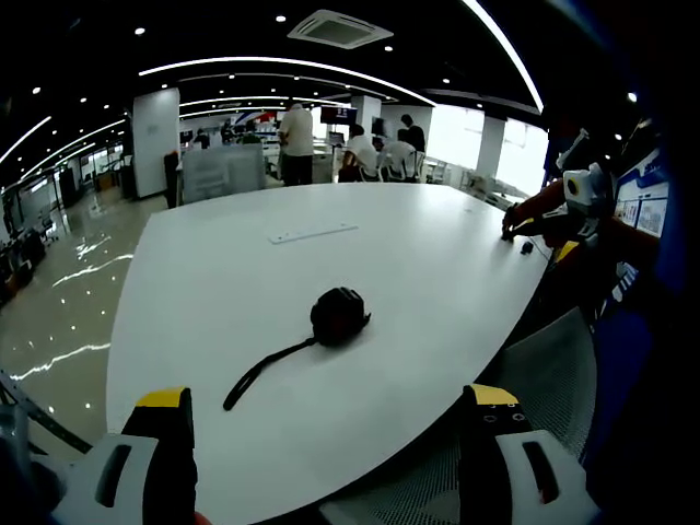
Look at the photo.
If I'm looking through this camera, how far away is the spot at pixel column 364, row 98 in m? 5.08 m
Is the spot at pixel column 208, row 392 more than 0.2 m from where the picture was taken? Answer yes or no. yes
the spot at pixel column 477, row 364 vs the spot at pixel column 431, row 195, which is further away the spot at pixel column 431, row 195
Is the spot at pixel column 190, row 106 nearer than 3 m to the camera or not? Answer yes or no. no
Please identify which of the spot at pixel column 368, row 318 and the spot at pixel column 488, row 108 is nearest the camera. the spot at pixel column 368, row 318
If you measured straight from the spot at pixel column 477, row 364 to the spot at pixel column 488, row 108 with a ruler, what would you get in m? 6.07 m
